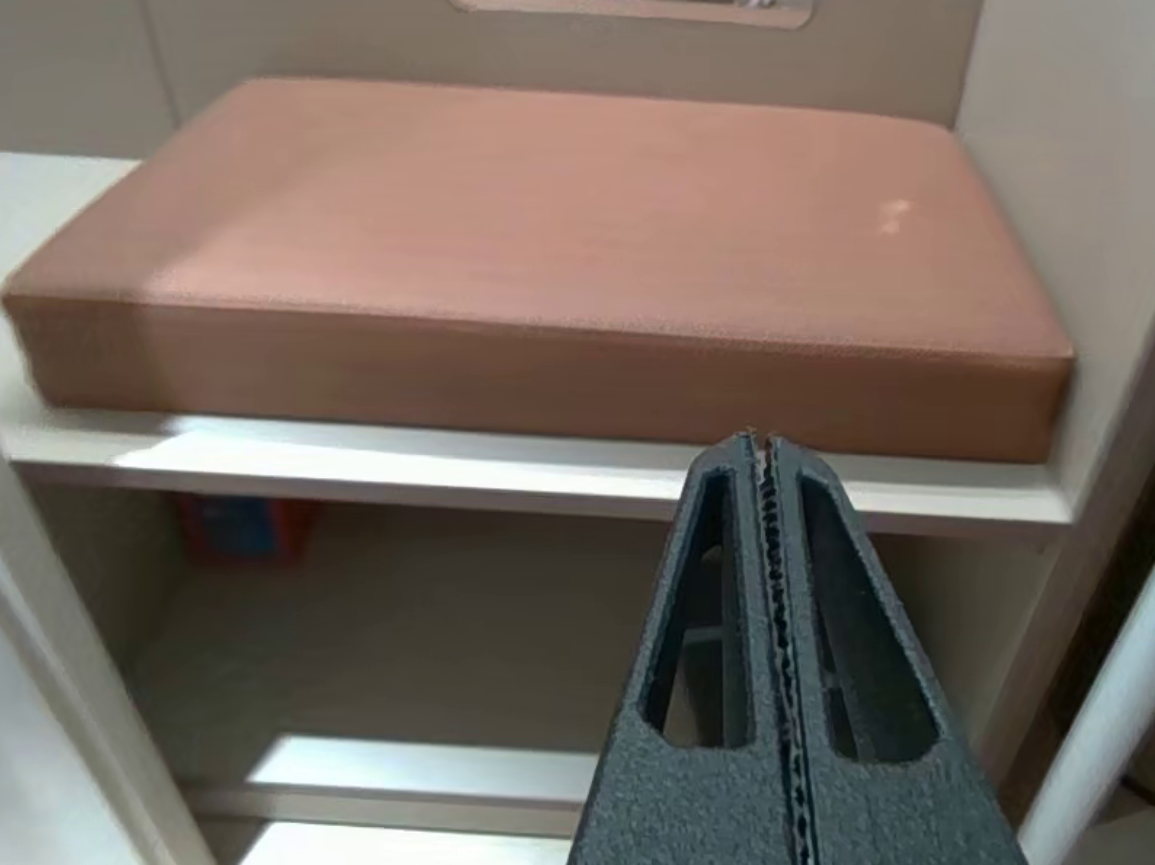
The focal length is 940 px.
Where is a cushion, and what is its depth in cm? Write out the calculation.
Pixel: (549, 236)
Edge pixels: (53, 234), (1045, 292)
Apparent span = √((1045 − 53)² + (292 − 234)²) = 994 px
Actual span ≈ 67.6 cm
Distance from the camera = focal length × actual span / apparent span = 940 × 67.6 / 994 = 63.9 cm
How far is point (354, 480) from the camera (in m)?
0.60
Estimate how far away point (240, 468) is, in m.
0.60
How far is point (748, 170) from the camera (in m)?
0.76
